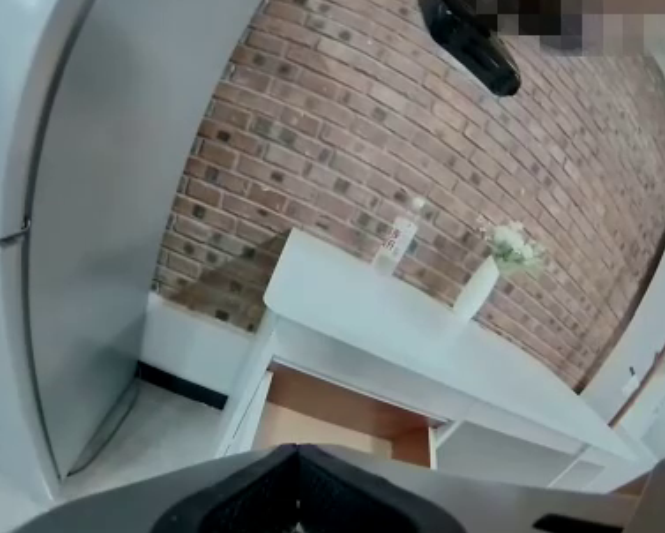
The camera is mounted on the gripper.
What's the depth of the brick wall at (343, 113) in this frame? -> 0.728m.
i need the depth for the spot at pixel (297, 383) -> 0.328m.
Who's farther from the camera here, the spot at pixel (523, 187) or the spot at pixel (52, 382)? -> The spot at pixel (523, 187).
